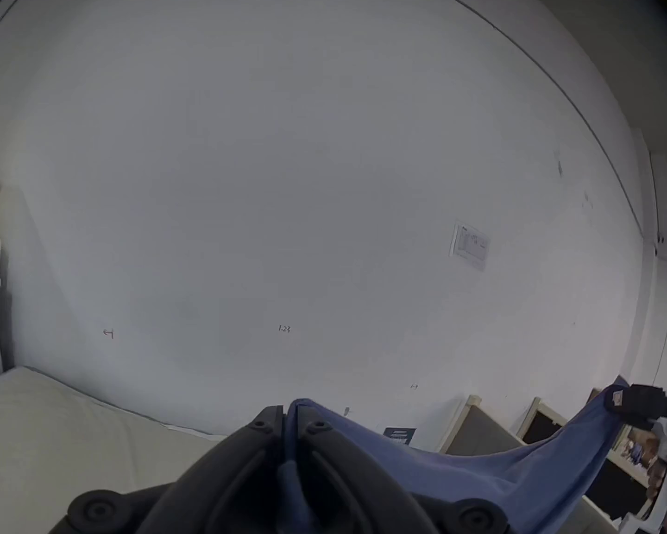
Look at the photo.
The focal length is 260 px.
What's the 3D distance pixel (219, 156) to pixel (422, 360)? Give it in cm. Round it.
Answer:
108 centimetres
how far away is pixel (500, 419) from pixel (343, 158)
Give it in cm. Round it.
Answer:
166 centimetres
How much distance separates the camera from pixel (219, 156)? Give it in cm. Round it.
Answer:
76 centimetres
